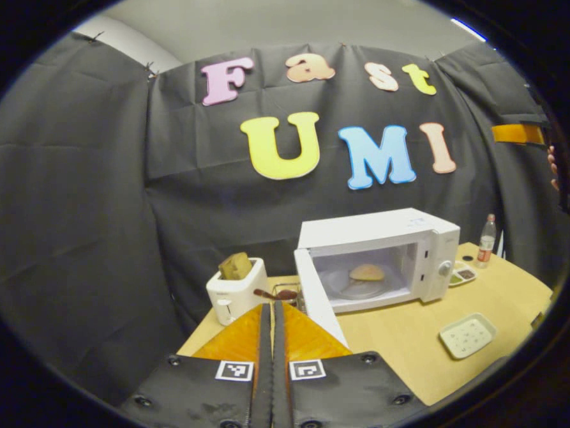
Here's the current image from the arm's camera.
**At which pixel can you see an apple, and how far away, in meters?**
Apple not found.

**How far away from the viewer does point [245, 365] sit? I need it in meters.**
Approximately 0.062 m.

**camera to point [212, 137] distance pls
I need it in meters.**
Approximately 0.838 m.

